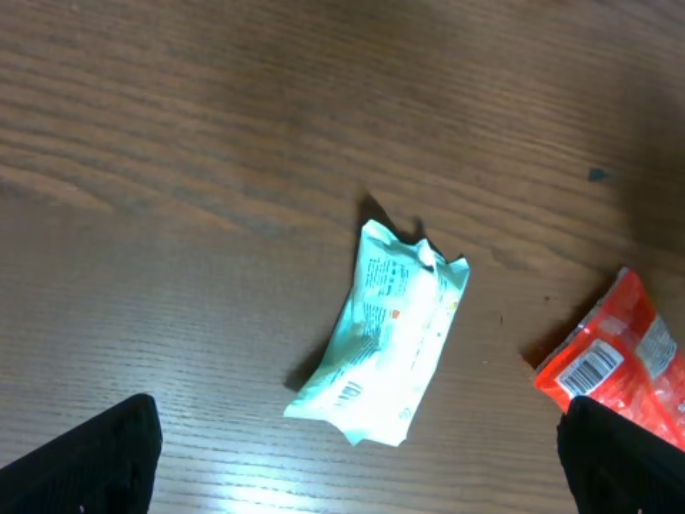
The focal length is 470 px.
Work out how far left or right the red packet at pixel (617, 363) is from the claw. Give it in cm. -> right: 17.6 centimetres
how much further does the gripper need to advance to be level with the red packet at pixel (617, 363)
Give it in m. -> 0.176 metres
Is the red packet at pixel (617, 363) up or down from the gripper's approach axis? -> down
